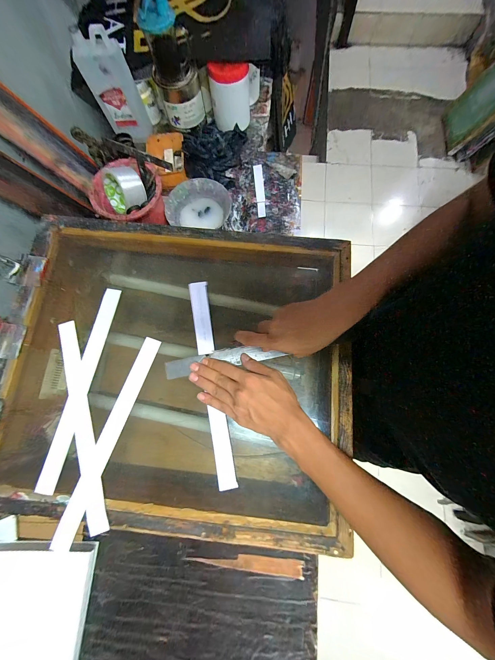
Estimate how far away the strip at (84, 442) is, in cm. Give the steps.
Endpoints: (93, 326), (96, 536)
True size ≈ 33.3 cm
Size in the image = √((96 - 93)² + (536 - 326)²) = 210 px
Focal length ≈ 230 px
Distance = focal length · true size / size in the image = 230 · 33.3 / 210 = 36.5 cm
